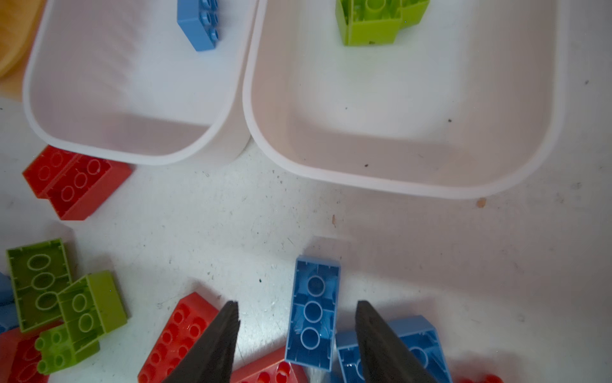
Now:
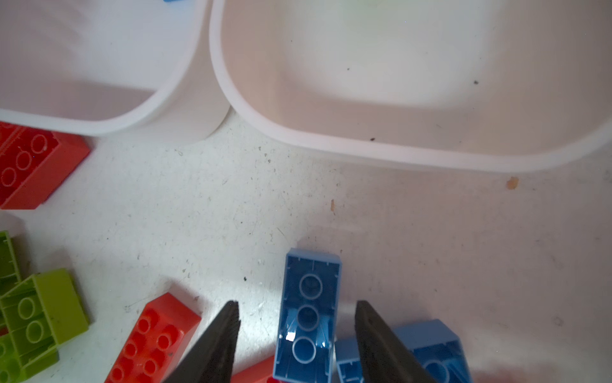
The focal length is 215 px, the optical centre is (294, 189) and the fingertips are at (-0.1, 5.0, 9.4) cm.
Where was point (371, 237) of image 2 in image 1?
[365, 246]
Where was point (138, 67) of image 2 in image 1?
[175, 105]
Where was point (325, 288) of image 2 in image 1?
[328, 287]
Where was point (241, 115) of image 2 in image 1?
[263, 151]
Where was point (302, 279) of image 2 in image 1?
[308, 279]
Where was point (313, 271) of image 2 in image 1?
[317, 273]
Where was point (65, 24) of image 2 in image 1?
[115, 68]
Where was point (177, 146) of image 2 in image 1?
[204, 169]
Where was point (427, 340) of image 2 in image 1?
[411, 330]
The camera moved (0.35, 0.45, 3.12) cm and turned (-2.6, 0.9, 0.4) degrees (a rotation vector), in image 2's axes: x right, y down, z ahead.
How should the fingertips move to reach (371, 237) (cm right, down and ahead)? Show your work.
Same point in image 1: (365, 246)
Lens distortion: small
With the camera's turn undone = (365, 246) rotated by (2.6, -0.9, -0.4) degrees = (361, 235)
Shift in x = 361 − 371 = -10 px
Pixels from centre = 361 − 294 = 67 px
Depth = (focal length × move right − pixels from centre × move ahead) / shift = (215 × 0.35 − 67 × 3.12) / (-10) = (75.25 − 209.04) / (-10) = -133.79 / (-10) = 13.4 cm
Right of the camera ≈ 4.8 cm
Down from the camera ≈ 2.8 cm
Offset = (right, down, depth) − fingertips = (4.8, 2.8, 13.4) − (-0.1, 5.0, 9.4) = (4.9, -2.2, 4.0) cm
If I closed now, would that point be between the fingertips? no
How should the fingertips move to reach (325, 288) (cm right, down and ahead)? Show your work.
Same point in image 1: (328, 287)
Lens distortion: small
With the camera's turn undone = (328, 287) rotated by (2.6, -0.9, -0.4) degrees = (325, 275)
Shift in y = 275 − 288 = -13 px
Pixels from centre = 275 − 189 = 86 px
Depth = (focal length × move down − pixels from centre × move ahead) / shift = (215 × 0.45 − 86 × 3.12) / (-13) = (96.75 − 268.32) / (-13) = -171.57 / (-13) = 13.2 cm
Right of the camera ≈ 1.9 cm
Down from the camera ≈ 5.7 cm
Offset = (right, down, depth) − fingertips = (1.9, 5.7, 13.2) − (-0.1, 5.0, 9.4) = (2.0, 0.7, 3.8) cm
If I closed now, would that point be between the fingertips? no
